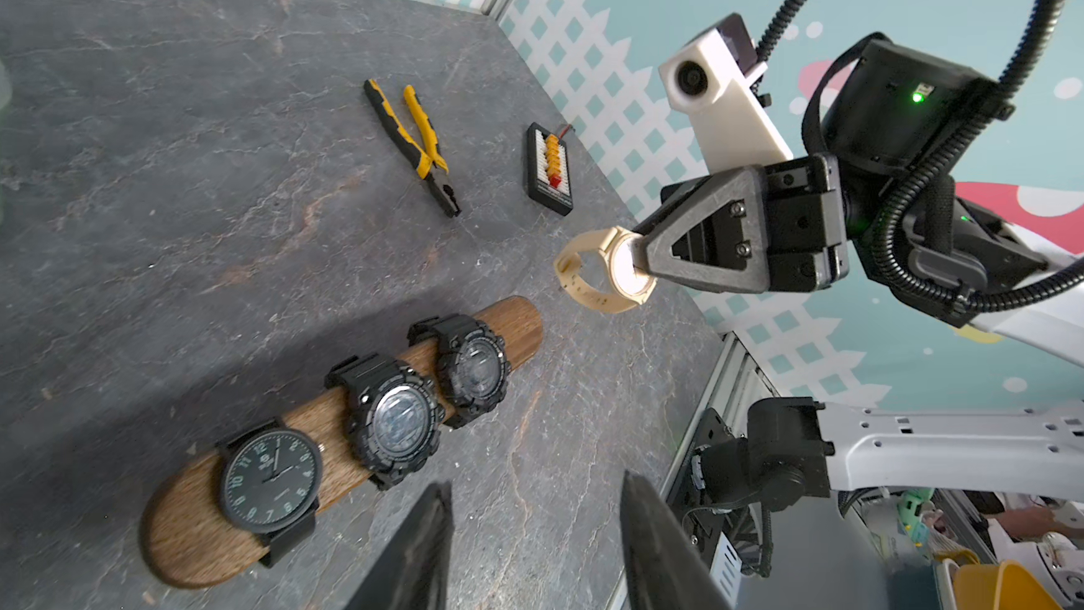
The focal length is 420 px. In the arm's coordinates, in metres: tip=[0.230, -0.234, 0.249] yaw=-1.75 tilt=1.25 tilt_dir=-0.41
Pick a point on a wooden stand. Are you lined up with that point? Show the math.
Wooden stand: pixel (196, 550)
Going straight down, the gripper lands at: (306, 595)
Offset right in the picture ≈ -0.061 m
Offset up in the picture ≈ 0.006 m
Picture right, in the arm's axes = (cos(yaw), sin(yaw)) = (cos(-1.75), sin(-1.75)) = (-0.178, -0.984)
Picture up, in the arm's axes = (-sin(yaw), cos(yaw)) = (0.984, -0.178)
Move = offset right × picture right + offset up × picture up = -0.061 × (-0.178, -0.984) + 0.006 × (0.984, -0.178) = (0.017, 0.059) m
Goal = tip + move = (0.230, -0.234) + (0.017, 0.059) = (0.247, -0.175) m
Distance to move = √(0.017² + 0.059²) = 0.061 m
Lined up (within 0.02 m)? 0.061 ≥ 0.02, so no
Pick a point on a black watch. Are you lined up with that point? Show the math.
Black watch: pixel (474, 368)
Going straight down, the gripper lands at: (306, 595)
Offset right in the picture ≈ 0.046 m
Offset up in the picture ≈ 0.108 m
Picture right, in the arm's axes = (cos(yaw), sin(yaw)) = (cos(-1.75), sin(-1.75)) = (-0.178, -0.984)
Picture up, in the arm's axes = (-sin(yaw), cos(yaw)) = (0.984, -0.178)
Move = offset right × picture right + offset up × picture up = 0.046 × (-0.178, -0.984) + 0.108 × (0.984, -0.178) = (0.098, -0.064) m
Goal = tip + move = (0.230, -0.234) + (0.098, -0.064) = (0.328, -0.298) m
Distance to move = √(0.098² + (-0.064)²) = 0.117 m
Lined up (within 0.02 m)? 0.117 ≥ 0.02, so no
